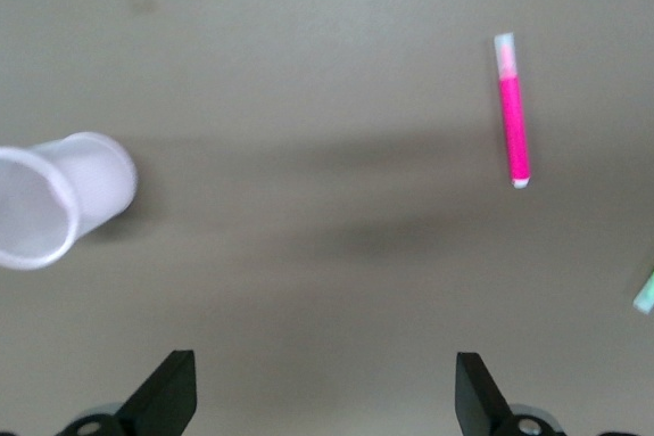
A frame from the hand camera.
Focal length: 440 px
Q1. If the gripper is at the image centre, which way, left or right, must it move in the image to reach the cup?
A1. left

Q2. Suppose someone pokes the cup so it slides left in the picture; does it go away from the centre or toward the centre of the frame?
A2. away from the centre

